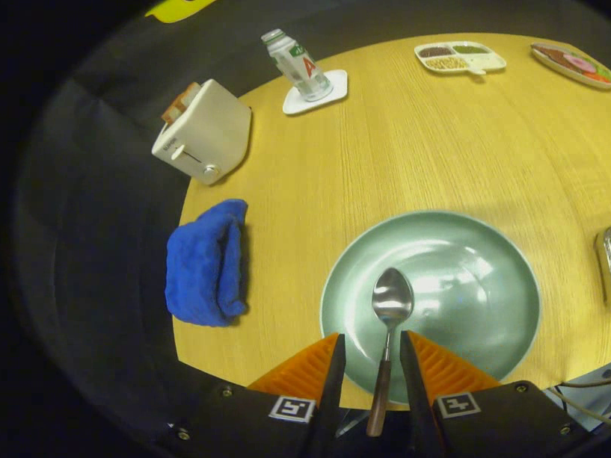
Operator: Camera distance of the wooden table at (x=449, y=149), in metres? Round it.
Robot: 0.24 metres.
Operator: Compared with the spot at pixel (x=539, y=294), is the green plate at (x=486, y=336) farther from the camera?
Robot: yes
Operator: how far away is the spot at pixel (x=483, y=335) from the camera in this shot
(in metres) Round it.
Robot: That's 0.15 metres.
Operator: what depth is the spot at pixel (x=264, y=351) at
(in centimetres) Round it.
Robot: Its depth is about 28 centimetres.
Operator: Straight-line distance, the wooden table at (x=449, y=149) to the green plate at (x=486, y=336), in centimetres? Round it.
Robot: Roughly 24 centimetres in a straight line.
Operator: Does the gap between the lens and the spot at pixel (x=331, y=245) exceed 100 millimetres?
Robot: yes
